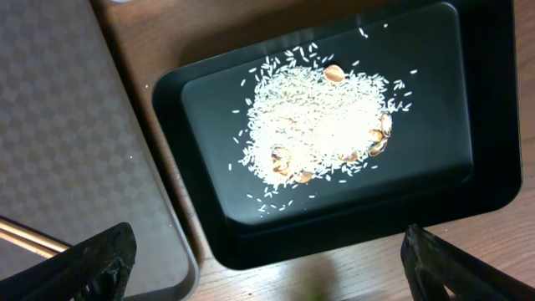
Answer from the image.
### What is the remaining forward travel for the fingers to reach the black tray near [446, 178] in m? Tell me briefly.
Still 0.155 m.

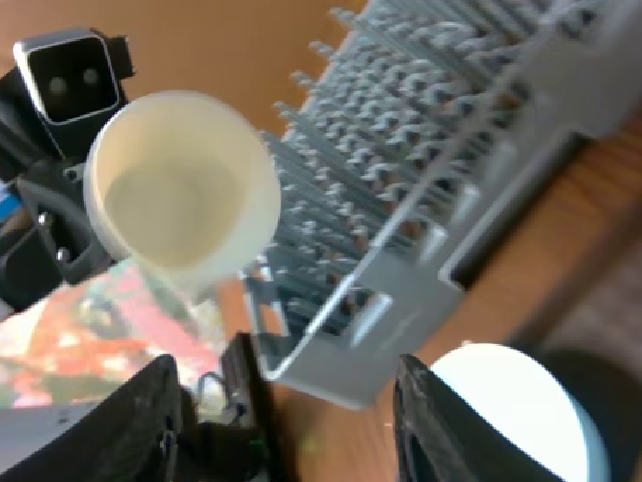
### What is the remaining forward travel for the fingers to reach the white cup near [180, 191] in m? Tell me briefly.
Still 0.104 m.

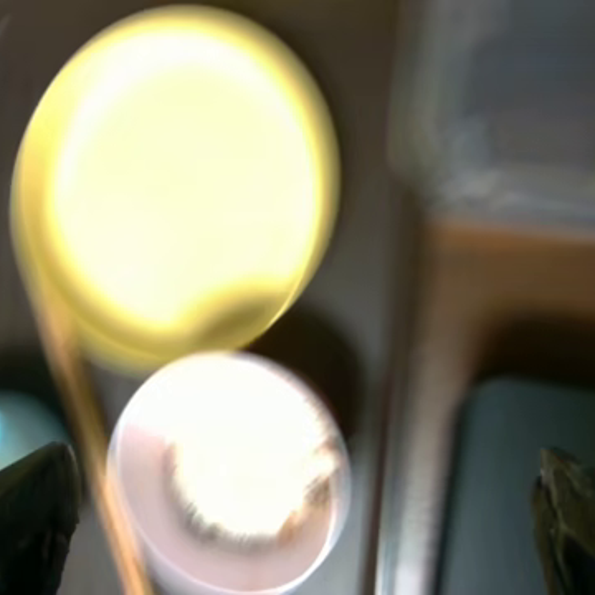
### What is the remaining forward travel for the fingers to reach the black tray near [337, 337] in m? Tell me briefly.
Still 0.177 m.

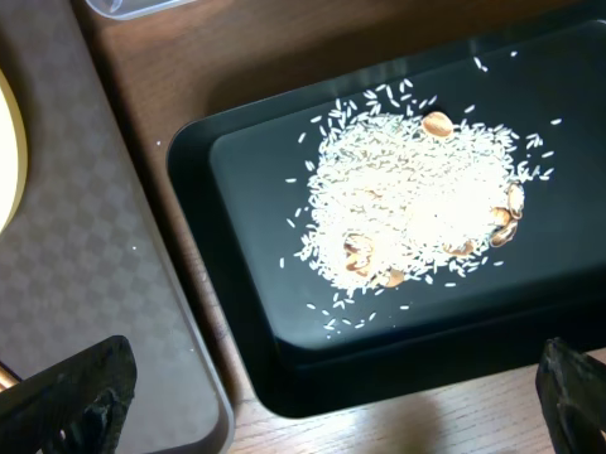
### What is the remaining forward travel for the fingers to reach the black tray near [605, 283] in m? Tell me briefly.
Still 0.153 m.

